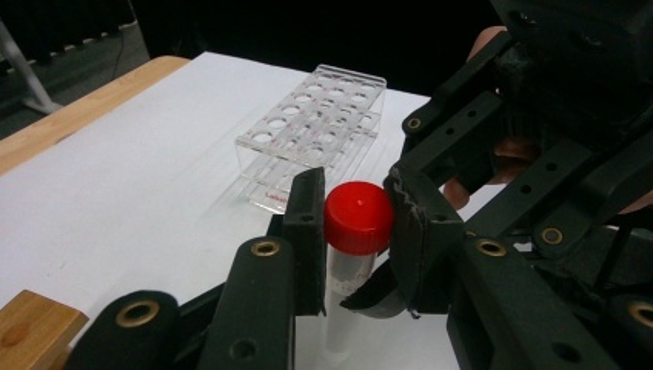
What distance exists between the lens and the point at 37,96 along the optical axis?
141.9cm

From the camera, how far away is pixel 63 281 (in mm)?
255

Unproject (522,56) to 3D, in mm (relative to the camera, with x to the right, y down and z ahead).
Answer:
(73, -48, 123)

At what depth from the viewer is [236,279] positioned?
0.061 meters

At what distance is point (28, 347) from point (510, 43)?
0.234 m

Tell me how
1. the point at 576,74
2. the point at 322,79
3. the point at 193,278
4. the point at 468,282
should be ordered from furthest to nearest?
the point at 322,79 > the point at 193,278 > the point at 576,74 > the point at 468,282

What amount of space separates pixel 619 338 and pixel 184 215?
1.009ft

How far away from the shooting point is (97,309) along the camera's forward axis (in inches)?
9.45

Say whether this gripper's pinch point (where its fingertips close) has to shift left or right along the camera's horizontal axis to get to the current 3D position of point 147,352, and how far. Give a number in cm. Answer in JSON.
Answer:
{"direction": "left", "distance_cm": 3.6}

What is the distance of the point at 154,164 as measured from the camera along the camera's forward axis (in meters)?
0.355

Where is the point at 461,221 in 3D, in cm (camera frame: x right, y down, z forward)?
(2.9, 0.8, 7.1)

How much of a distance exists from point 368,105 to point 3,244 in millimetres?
336

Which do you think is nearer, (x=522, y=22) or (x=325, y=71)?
(x=522, y=22)

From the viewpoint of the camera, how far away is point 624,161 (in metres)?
0.094

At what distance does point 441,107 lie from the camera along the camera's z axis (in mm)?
137

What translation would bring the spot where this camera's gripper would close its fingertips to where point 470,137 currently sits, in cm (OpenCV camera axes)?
(4.6, -2.6, 1.6)

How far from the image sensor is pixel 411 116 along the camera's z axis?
0.143m

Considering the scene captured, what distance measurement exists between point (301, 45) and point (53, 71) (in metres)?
1.567

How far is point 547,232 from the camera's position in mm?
99

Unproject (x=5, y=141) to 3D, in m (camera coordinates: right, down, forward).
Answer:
(-0.394, -0.055, 0.407)

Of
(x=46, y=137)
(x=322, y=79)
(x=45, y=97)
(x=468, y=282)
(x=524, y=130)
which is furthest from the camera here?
(x=45, y=97)

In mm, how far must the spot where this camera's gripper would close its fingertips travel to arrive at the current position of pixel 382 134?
303

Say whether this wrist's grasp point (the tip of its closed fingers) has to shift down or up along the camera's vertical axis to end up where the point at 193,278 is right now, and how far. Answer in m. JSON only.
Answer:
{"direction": "down", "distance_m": 0.065}

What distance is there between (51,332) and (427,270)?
0.166 metres

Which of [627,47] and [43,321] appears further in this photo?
[43,321]

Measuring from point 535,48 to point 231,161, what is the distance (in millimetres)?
301

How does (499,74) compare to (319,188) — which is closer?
(319,188)
